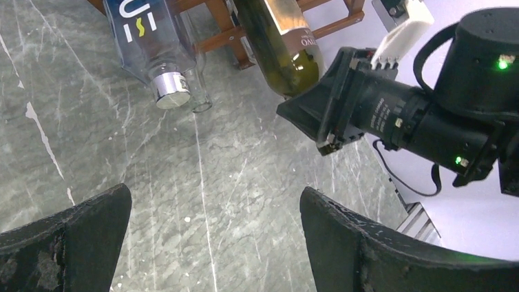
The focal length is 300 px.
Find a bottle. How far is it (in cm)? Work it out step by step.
Location: (270, 16)
Opposite edges: (252, 48), (307, 24)
Size in pixels = sqrt((307 - 252)^2 + (48 - 24)^2) = 60 px
True size: about 6.9 cm
Distance = focal length * true size / size in pixels = 300 * 6.9 / 60 = 34.5 cm
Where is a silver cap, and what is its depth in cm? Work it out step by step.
Location: (169, 85)
Opposite edges: (165, 73), (175, 107)
Size in pixels = sqrt((175 - 165)^2 + (107 - 73)^2) = 35 px
True size: about 3.3 cm
Distance = focal length * true size / size in pixels = 300 * 3.3 / 35 = 28.3 cm
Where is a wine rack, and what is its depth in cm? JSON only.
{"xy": [187, 1], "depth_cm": 33.7}
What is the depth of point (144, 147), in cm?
40.0
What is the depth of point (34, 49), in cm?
37.1
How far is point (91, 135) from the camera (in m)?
0.371
